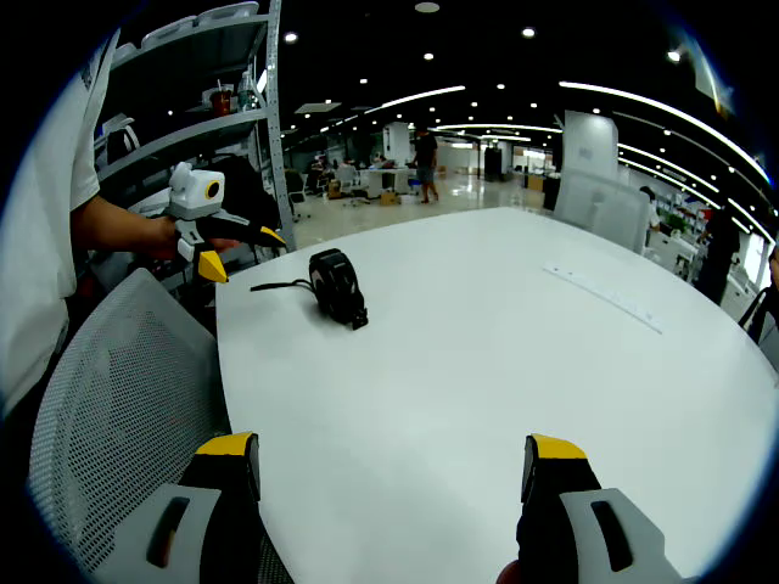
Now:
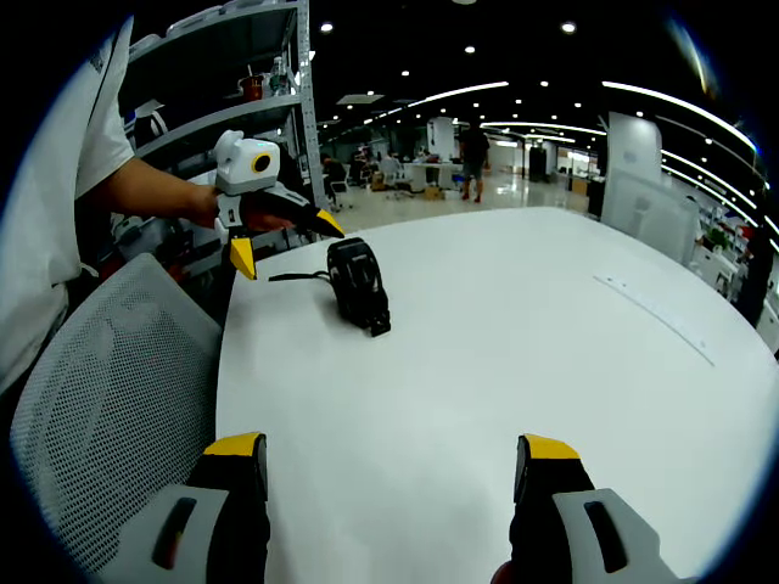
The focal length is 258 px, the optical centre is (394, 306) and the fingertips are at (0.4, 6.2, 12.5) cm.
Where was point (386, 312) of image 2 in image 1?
[363, 309]
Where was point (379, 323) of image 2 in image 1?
[358, 317]
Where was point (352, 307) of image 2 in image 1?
[334, 307]
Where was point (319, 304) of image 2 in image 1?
[301, 309]
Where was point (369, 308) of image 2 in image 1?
[349, 308]
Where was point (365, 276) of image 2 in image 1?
[346, 280]
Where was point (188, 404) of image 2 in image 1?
[191, 410]
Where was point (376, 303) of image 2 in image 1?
[355, 303]
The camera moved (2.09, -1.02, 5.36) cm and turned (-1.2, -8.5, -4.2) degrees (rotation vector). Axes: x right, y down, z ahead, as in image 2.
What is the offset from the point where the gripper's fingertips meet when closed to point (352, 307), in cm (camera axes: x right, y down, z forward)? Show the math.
In image 1: (334, 307)
Lens distortion: small
Without the rotation = (334, 307) rotated by (1.2, 8.5, 4.2) degrees = (374, 299)
Disparity in x = 374 − 352 = 22 px
Pixels from centre = 374 − 394 = -20 px
Depth = (focal length × move right − pixels from centre × move ahead) / disparity = (258 × 2.09 − (-20) × 5.36) / 22 = (539.22 − (-107.2)) / 22 = 646.42 / 22 = 29.4 cm
Right of the camera = (x − centre x) × depth / focal length = (352 − 394) × 29.4 / 258 = -4.8 cm
Down from the camera = (y − centre y) × depth / focal length = (307 − 306) × 29.4 / 258 = 0.1 cm
Offset = (right, down, depth) − fingertips = (-4.8, 0.1, 29.4) − (0.4, 6.2, 12.5) = (-5.2, -6.1, 16.9) cm
Between the fingers? no
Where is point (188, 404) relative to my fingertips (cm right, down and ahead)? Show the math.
In image 1: (191, 410)
Lens distortion: too large to triangulate
Estimated depth ≈ 20.3 cm
Right of the camera ≈ -22.9 cm
Down from the camera ≈ 10.9 cm
Offset = (right, down, depth) − fingertips = (-22.9, 10.9, 20.3) − (0.4, 6.2, 12.5) = (-23.3, 4.7, 7.8) cm
Between the fingers? no
